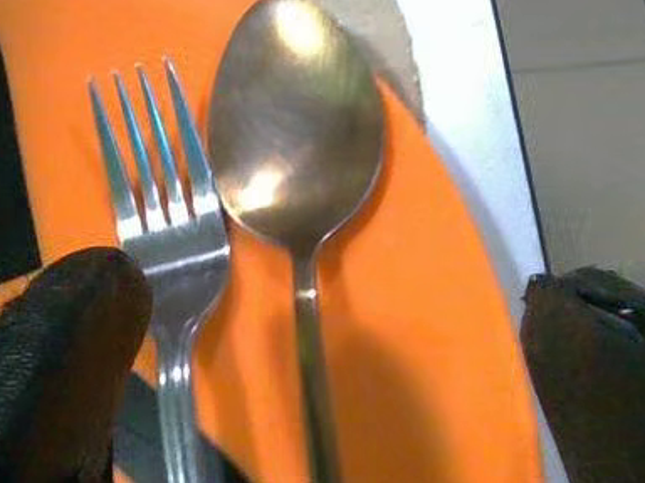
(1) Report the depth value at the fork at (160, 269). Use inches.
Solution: 5.6 inches
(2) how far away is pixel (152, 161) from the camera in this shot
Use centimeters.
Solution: 15.5 centimeters
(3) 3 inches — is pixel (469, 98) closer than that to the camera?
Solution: No
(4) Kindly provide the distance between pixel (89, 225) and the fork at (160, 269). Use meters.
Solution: 0.027 meters
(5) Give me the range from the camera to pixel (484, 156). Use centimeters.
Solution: 15.6 centimeters
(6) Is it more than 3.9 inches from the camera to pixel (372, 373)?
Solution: Yes
